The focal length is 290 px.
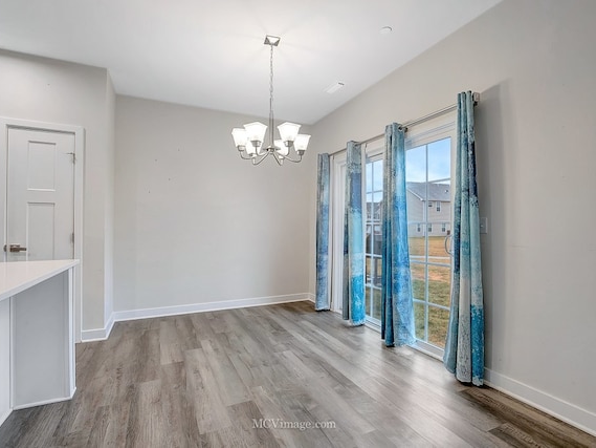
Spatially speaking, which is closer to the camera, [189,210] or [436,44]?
[436,44]

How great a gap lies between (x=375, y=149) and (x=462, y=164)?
4.56 feet

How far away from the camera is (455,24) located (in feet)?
8.27

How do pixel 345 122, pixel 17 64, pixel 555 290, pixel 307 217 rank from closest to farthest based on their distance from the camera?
1. pixel 555 290
2. pixel 17 64
3. pixel 345 122
4. pixel 307 217

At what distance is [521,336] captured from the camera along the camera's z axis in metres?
2.16

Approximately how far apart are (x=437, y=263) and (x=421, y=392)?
47.0 inches

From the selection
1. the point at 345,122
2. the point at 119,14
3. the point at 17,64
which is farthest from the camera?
the point at 345,122

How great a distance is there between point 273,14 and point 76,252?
10.1ft

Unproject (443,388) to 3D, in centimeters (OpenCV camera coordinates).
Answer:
(113, 128, 229)

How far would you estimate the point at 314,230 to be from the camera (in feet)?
16.4

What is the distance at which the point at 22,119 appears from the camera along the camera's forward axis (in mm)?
2967

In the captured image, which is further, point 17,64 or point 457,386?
point 17,64

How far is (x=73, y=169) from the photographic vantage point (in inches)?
124

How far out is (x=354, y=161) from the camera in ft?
12.5

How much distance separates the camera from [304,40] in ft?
8.95

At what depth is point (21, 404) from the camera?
6.56ft

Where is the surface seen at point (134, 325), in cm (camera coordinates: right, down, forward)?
(-207, 128, 366)

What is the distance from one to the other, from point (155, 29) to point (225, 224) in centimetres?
255

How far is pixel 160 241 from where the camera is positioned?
4.05 m

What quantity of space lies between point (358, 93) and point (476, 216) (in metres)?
2.34

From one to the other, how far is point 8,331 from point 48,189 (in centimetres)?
171

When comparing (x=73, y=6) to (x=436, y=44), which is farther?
(x=436, y=44)

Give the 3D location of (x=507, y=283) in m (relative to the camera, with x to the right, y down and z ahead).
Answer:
(1.59, 0.45, 2.24)
